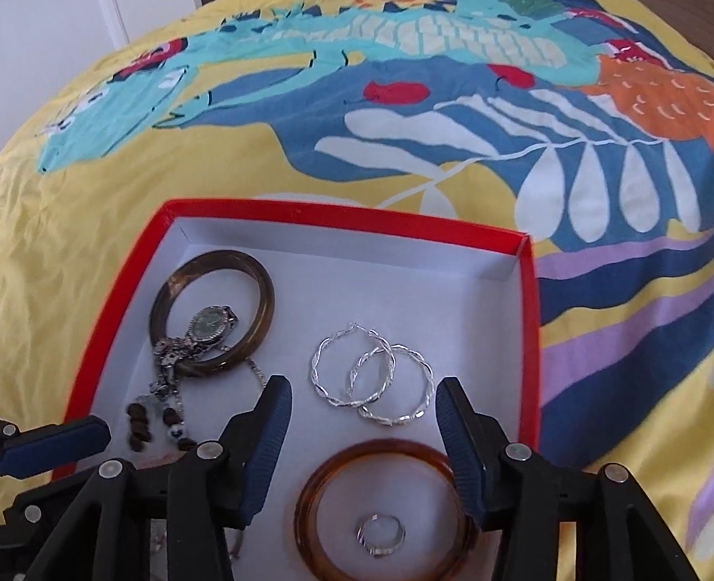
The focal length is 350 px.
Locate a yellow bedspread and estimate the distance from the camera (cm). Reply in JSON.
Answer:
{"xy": [73, 249], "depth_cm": 23.2}

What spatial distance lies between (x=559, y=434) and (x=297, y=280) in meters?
0.154

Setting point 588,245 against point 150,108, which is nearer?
point 588,245

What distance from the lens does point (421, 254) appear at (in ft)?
0.571

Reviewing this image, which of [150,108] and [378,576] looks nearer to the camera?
[378,576]

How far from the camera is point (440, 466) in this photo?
132 millimetres

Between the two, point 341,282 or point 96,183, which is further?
point 96,183

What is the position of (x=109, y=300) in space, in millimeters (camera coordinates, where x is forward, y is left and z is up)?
(150, 131, -5)

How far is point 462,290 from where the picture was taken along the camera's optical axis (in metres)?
0.175

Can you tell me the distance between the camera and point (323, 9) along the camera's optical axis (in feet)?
1.728

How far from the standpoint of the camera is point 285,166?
0.236 meters

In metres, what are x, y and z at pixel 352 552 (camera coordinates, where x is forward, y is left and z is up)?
(0.116, 0.002, -0.110)

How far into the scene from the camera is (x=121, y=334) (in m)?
0.158

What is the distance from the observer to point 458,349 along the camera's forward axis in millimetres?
160

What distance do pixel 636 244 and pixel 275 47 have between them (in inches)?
19.22

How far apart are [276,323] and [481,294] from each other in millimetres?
106

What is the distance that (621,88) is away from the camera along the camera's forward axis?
272mm

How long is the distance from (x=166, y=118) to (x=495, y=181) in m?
0.344
